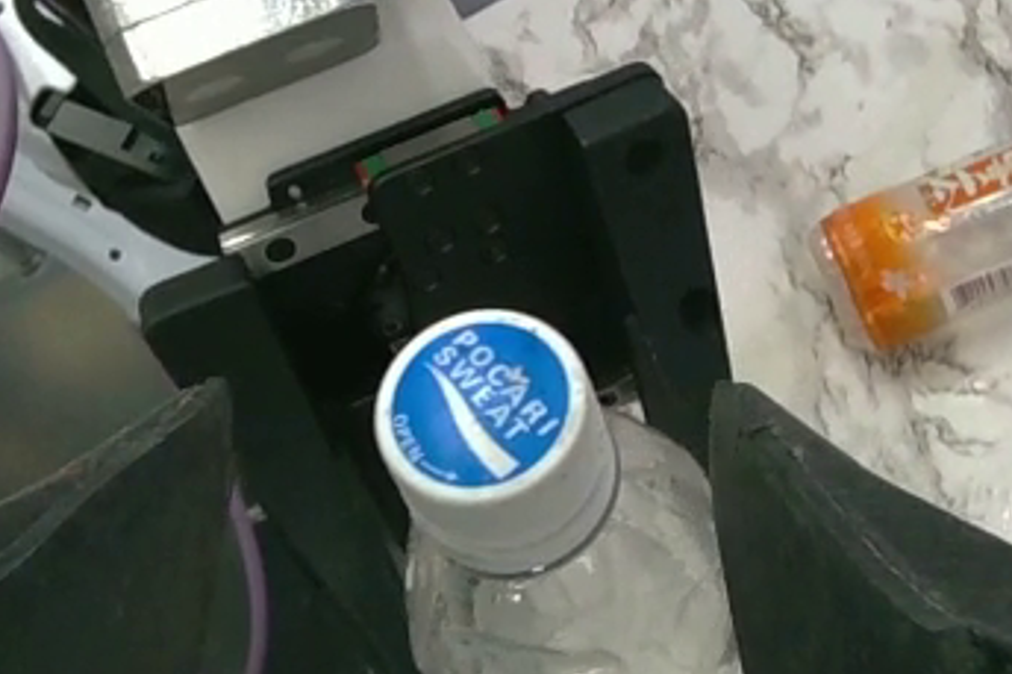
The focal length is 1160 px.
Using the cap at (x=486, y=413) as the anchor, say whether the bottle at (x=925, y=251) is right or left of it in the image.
Right.

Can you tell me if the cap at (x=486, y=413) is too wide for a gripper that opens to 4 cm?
No.

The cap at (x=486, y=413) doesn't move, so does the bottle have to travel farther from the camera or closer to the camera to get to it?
Closer.

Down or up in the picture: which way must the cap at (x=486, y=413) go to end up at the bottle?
Up.

